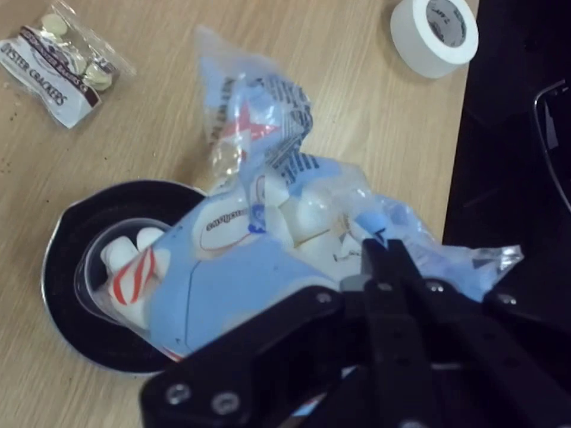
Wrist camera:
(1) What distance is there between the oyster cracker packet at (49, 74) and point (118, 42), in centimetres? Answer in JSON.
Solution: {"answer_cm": 7.9}
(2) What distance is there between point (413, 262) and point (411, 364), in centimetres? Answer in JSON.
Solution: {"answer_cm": 6.2}
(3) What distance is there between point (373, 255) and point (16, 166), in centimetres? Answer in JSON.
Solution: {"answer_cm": 37.6}
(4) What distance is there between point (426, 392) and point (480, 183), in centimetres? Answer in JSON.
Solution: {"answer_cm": 161.5}
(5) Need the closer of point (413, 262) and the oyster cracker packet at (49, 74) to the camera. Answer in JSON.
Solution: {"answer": "point (413, 262)"}
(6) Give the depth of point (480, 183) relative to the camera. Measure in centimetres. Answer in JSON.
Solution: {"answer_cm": 153.6}
